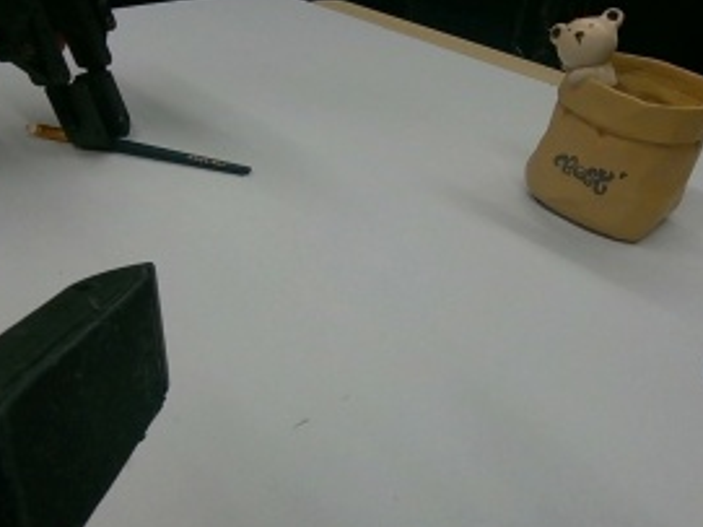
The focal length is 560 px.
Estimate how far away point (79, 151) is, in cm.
33.7
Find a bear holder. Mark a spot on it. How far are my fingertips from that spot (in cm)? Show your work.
Where the fingertips would meet: at (432, 291), depth ≈ 11.2 cm
Bear holder: at (621, 144), depth ≈ 27.1 cm
Forward = object depth - fingertip depth = 27.1 - 11.2 = 15.9 cm
Right of the fingertips ≈ 10.4 cm
Down from the fingertips ≈ -5.9 cm
Straight-line distance = √(forward² + right² + down²) = √(15.9² + 10.4² + (-5.9)²) = 19.9 cm
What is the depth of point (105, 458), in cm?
7.1
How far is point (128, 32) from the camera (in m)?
0.519
